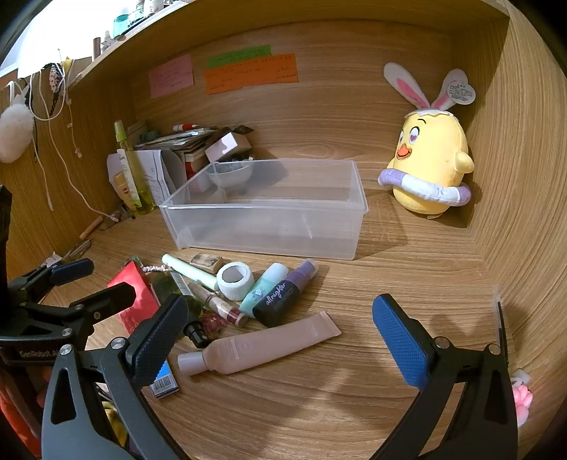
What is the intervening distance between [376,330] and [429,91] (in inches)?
16.49

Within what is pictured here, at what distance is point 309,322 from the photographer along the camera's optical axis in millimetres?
191

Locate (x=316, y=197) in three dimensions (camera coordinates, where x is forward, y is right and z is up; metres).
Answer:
(0.385, 0.067, 0.069)

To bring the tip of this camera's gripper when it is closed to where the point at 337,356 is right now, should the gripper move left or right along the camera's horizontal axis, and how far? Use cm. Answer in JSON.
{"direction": "right", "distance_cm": 5.0}

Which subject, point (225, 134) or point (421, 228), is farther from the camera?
point (225, 134)

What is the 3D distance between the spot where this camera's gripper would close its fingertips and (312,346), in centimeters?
8.6

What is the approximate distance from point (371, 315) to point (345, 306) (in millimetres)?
29

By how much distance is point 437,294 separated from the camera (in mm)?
197

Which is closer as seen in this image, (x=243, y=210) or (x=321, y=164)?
(x=243, y=210)

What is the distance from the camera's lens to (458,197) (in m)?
0.222

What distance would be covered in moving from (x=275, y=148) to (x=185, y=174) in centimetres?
20.5

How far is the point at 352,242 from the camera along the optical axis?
243 millimetres

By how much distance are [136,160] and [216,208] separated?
289 millimetres

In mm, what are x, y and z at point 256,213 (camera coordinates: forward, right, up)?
(243, -25, 24)

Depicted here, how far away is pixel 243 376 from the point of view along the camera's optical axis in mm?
160

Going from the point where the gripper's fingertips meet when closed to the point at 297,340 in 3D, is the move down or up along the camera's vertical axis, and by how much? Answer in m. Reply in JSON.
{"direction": "down", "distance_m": 0.056}

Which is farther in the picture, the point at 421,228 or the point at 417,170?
the point at 421,228

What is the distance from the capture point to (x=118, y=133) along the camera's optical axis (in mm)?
320

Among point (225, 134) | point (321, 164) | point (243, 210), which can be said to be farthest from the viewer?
point (225, 134)

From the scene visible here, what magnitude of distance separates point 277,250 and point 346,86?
1.108 ft

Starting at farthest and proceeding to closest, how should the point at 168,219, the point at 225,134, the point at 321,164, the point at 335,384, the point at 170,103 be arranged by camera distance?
1. the point at 170,103
2. the point at 225,134
3. the point at 321,164
4. the point at 168,219
5. the point at 335,384

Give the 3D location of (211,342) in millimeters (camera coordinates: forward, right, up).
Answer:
(185, -66, -103)

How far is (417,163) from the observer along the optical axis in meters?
0.258

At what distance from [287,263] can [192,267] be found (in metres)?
0.120

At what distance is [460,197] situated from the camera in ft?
0.726

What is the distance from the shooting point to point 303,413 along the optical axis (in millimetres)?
129

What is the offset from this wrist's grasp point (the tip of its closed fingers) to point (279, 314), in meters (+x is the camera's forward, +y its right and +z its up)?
(0.061, -0.001, -0.035)
